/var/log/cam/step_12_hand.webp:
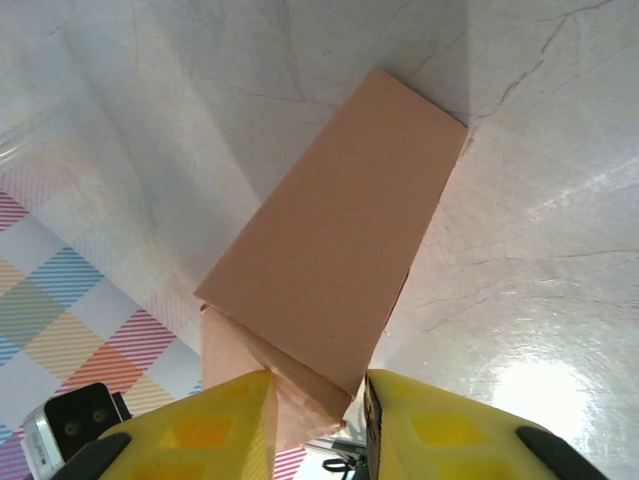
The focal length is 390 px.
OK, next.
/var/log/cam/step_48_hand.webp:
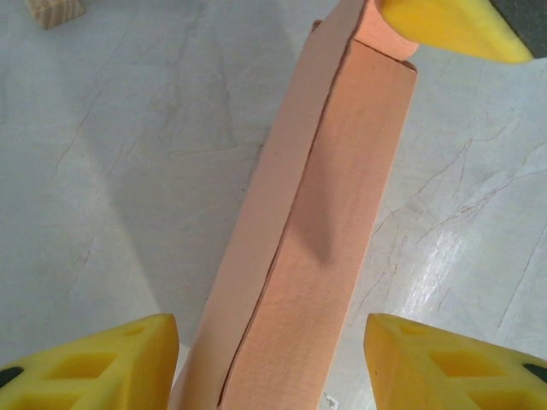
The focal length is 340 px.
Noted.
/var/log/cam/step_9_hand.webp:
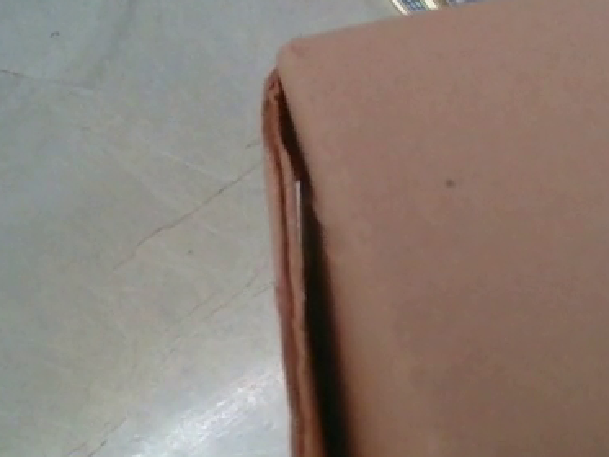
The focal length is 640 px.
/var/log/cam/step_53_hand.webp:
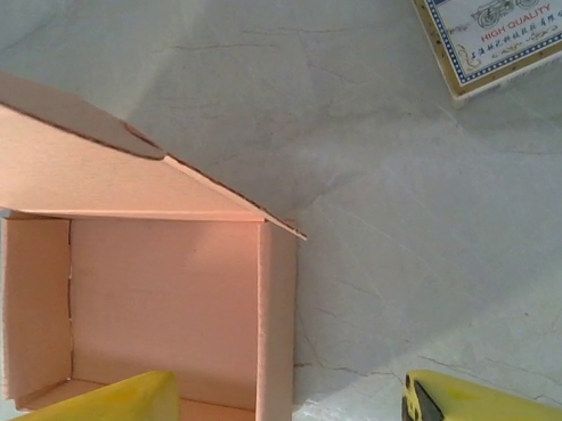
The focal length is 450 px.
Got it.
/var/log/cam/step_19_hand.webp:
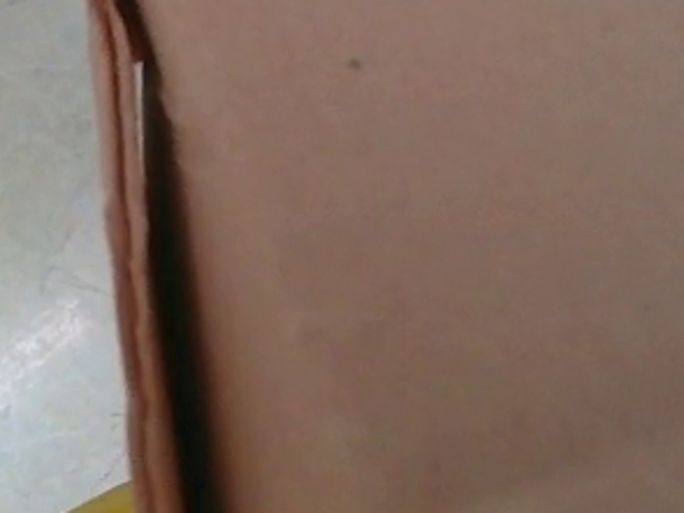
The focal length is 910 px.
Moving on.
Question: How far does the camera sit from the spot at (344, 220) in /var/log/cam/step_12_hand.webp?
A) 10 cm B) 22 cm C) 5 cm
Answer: A

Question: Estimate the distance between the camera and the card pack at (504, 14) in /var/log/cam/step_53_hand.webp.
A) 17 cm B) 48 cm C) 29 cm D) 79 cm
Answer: A

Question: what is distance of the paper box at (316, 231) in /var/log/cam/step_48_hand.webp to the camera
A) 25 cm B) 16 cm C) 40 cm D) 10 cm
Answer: D

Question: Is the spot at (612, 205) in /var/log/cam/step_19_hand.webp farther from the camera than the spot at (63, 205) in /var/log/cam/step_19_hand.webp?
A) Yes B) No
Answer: B

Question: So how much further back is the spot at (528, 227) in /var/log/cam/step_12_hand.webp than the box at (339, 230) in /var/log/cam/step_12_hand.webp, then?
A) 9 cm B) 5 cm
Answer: B

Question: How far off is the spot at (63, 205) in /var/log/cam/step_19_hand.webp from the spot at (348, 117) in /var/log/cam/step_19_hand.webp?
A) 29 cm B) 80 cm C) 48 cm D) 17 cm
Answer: D

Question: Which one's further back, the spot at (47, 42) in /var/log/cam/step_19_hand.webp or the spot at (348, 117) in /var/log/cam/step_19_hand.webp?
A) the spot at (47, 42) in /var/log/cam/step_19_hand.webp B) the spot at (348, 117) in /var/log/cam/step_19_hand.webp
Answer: A

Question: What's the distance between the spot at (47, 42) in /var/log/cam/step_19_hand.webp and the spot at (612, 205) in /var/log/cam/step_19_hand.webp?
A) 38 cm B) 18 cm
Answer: B

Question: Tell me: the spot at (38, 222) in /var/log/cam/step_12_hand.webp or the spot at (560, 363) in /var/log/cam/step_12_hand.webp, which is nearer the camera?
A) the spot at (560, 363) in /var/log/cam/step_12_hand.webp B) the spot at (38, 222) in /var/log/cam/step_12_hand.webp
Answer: A

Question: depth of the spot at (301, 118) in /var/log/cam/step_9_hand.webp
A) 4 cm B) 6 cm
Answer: B

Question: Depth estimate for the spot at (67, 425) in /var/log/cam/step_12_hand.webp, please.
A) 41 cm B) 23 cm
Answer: B

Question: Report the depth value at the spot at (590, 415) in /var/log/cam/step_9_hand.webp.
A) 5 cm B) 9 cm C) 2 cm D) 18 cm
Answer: A

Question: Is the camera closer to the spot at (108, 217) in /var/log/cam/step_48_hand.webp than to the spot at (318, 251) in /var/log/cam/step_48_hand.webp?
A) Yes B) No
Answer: B

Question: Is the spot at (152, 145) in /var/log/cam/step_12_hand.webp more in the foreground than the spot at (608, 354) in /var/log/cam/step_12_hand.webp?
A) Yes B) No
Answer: B

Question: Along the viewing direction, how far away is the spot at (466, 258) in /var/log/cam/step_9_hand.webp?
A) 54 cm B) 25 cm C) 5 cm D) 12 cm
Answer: C

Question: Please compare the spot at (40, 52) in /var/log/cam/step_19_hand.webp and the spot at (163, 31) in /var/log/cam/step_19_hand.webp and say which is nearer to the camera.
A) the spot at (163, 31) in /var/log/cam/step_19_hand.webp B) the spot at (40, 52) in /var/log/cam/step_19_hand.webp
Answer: A

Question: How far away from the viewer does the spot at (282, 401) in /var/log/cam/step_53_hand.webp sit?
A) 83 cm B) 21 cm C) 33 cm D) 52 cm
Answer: B

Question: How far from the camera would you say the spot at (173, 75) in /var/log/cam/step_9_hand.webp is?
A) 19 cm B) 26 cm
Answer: A

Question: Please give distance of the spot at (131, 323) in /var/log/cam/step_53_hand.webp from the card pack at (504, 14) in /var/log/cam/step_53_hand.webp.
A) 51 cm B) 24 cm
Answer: B

